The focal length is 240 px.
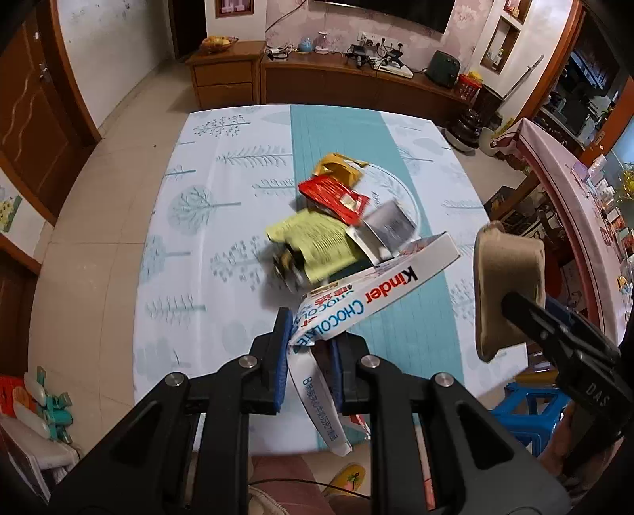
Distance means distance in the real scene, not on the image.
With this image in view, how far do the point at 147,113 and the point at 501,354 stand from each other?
249.3 cm

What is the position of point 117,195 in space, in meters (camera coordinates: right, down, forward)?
(-1.170, -0.333, 1.102)

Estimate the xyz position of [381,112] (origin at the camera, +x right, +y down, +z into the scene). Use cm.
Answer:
(18.4, -36.3, 54.8)

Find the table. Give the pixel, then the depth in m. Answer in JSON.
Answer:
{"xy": [222, 222], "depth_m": 0.358}

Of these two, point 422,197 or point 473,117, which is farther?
point 473,117

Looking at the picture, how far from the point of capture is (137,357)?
253mm

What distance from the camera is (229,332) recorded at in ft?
0.951

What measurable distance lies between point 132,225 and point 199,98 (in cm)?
99.5

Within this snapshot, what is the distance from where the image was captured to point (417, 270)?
9.7 cm

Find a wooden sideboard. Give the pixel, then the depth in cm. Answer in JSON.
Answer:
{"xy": [337, 83], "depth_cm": 145.0}

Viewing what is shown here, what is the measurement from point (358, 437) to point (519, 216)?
165.7cm

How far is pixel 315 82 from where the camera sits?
4.721ft

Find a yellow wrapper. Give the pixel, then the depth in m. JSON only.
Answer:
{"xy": [341, 168], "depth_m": 0.383}

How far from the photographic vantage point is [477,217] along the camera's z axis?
42.6 cm

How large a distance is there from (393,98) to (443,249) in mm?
1978

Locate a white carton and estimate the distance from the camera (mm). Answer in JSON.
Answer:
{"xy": [388, 229], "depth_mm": 335}

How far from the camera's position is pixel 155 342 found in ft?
0.876

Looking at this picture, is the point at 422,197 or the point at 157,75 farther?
the point at 157,75

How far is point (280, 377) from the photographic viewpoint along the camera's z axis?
0.250 ft

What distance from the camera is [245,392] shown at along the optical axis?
0.066m

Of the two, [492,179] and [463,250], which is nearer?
[463,250]

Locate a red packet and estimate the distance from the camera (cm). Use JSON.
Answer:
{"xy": [333, 196], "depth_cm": 34.2}

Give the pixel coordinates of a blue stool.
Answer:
(531, 408)
